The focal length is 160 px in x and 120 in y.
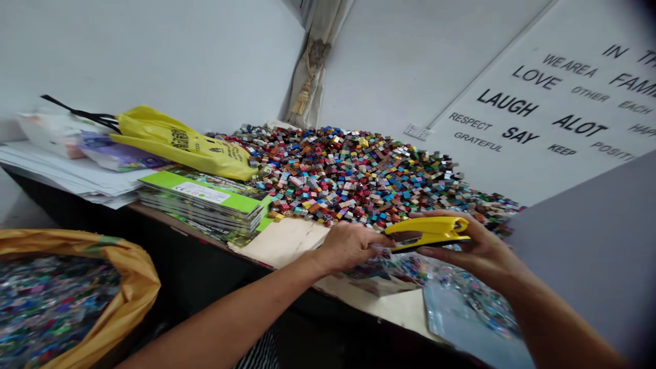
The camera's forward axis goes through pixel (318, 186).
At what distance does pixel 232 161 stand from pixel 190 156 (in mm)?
98

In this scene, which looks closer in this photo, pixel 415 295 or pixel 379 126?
pixel 415 295

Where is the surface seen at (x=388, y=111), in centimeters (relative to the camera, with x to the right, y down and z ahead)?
(48.8, -69.1, 113.4)

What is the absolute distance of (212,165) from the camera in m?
0.448

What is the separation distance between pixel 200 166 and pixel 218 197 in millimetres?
141

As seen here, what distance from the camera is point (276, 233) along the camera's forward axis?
0.421 meters

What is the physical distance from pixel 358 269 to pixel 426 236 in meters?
0.182

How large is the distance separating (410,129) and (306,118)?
0.774 m

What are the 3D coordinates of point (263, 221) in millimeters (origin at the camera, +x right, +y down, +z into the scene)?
(-147, 126, 440)

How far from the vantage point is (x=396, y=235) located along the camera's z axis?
0.899 feet

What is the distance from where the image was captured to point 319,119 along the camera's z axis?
4.113ft

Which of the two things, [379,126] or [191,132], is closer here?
[191,132]

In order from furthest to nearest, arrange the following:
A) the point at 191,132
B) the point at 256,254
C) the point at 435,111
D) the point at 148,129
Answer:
1. the point at 435,111
2. the point at 191,132
3. the point at 148,129
4. the point at 256,254

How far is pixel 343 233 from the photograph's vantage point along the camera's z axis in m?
0.257

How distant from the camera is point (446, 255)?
199mm

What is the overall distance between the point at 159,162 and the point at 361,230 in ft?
1.796

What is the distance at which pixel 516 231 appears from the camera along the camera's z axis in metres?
0.593

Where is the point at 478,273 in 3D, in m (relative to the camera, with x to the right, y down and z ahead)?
(0.180, 0.130, 0.183)

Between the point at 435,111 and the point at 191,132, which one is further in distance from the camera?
the point at 435,111

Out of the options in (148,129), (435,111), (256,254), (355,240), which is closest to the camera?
(355,240)

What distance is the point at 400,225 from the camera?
0.257 metres

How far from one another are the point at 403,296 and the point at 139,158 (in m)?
0.792

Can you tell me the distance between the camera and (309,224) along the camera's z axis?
1.627 ft
